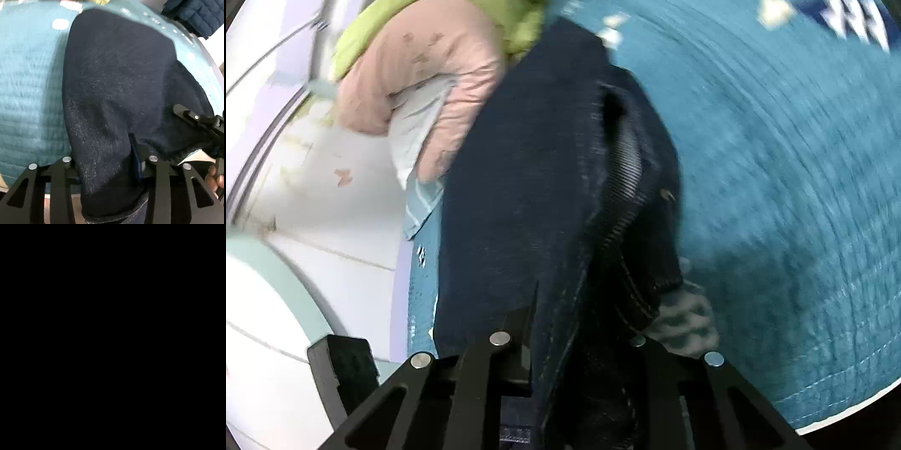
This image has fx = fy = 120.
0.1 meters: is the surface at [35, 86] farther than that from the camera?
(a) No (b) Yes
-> b
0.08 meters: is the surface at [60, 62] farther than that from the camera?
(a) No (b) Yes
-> b
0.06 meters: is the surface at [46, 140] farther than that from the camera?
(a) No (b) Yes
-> b
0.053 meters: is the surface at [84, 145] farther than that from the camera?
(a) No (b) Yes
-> b
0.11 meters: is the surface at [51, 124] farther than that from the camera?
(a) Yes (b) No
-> a
